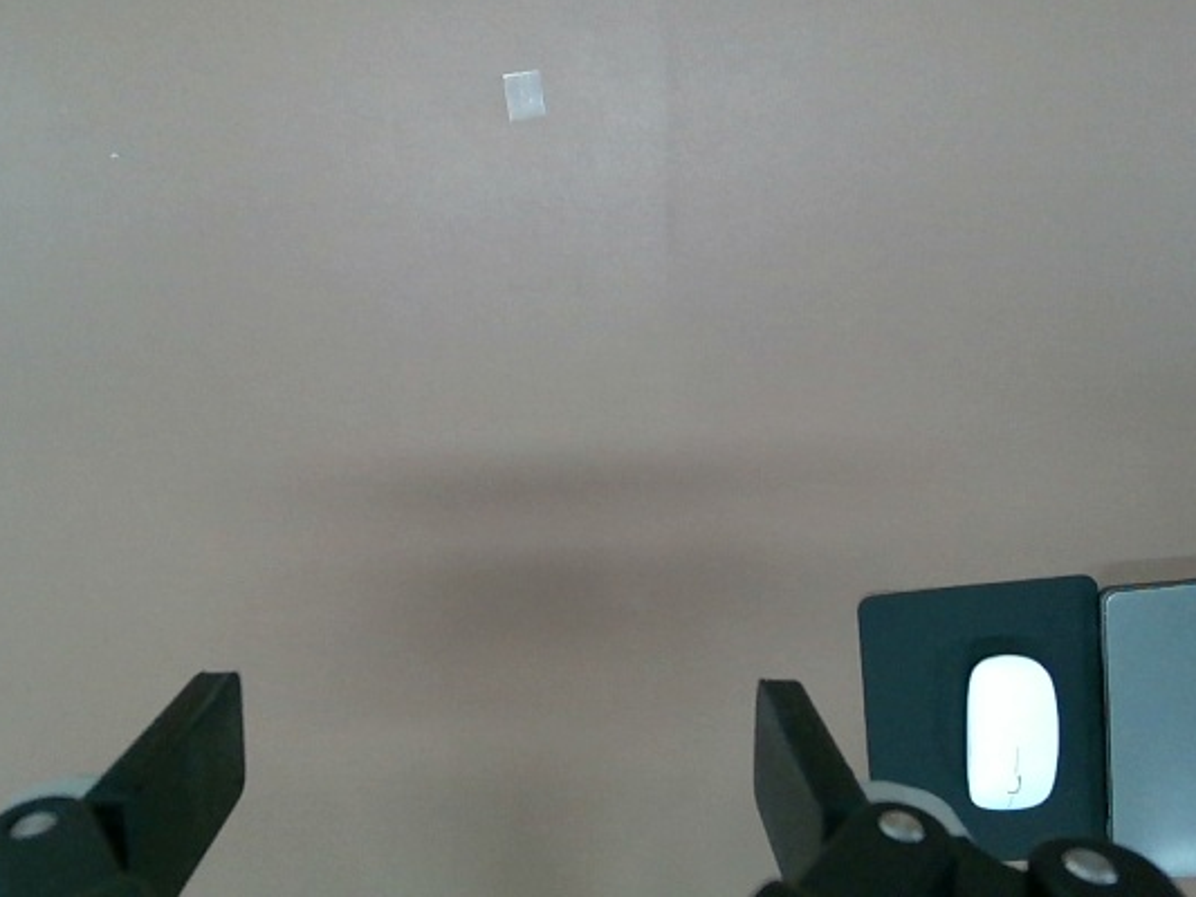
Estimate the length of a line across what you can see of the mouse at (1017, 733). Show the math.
Actual span ≈ 5.9 cm
Endpoints: (968, 733), (1058, 733)
Apparent span = 1058 - 968 = 90 px
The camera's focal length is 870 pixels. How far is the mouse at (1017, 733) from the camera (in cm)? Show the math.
Depth = focal length * actual span / apparent span = 870 * 5.9 / 90 = 57.0 cm
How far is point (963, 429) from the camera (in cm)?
57.7
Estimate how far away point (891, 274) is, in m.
0.567
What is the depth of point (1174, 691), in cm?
58.2
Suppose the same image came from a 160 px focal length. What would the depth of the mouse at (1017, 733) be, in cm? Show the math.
Depth = focal length * actual span / apparent span = 160 * 5.9 / 90 = 10.5 cm
